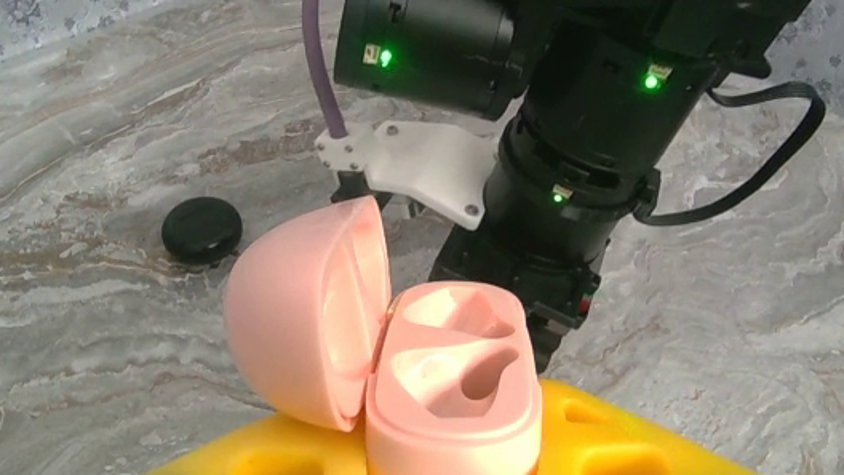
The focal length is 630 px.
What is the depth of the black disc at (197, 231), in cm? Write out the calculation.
True size ≈ 4.9 cm
Opposite edges: (162, 231), (242, 231)
Size in pixels = 242 − 162 = 80 px
Distance from the camera = focal length × true size ÷ size in pixels = 630 × 4.9 ÷ 80 = 38.6 cm
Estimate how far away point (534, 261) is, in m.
0.26
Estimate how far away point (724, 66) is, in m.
0.18
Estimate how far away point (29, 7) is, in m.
0.53
